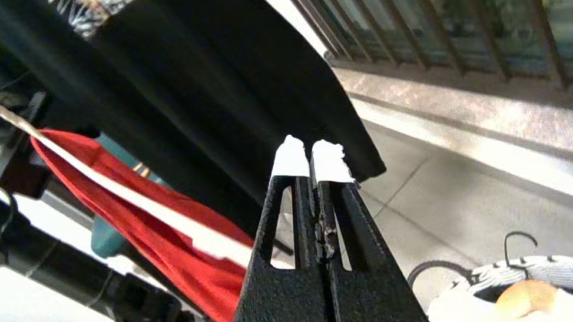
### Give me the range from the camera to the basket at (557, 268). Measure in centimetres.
60.7 cm

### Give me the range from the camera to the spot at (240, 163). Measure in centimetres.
66.7 cm

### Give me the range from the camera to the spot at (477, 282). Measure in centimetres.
67.7 cm

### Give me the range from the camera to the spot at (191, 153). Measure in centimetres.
66.9 cm

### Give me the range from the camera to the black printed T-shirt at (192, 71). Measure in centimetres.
59.4 cm

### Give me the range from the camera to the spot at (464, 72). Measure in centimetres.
104.9 cm

